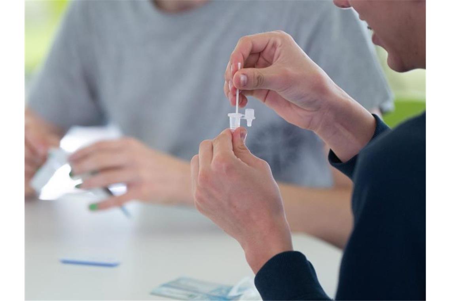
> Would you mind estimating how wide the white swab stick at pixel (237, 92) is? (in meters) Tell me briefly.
For the white swab stick at pixel (237, 92), the width is 0.003 m.
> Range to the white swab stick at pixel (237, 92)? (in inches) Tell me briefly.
The distance between the lens and the white swab stick at pixel (237, 92) is 35.4 in.
